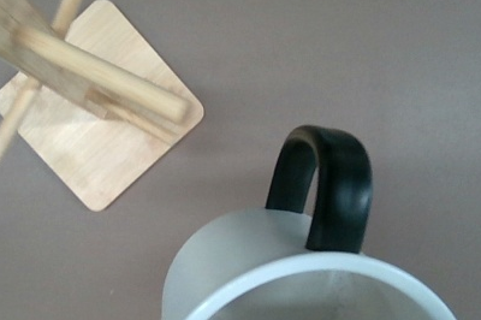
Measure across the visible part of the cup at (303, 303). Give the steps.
Actual size ≈ 9.4 cm
Edges: (164, 293), (452, 315)
Size in the image = sqrt((452 - 164)^2 + (315 - 293)^2) = 289 px
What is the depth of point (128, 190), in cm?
50.0
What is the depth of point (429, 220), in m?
0.52
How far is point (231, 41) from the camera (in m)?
0.49
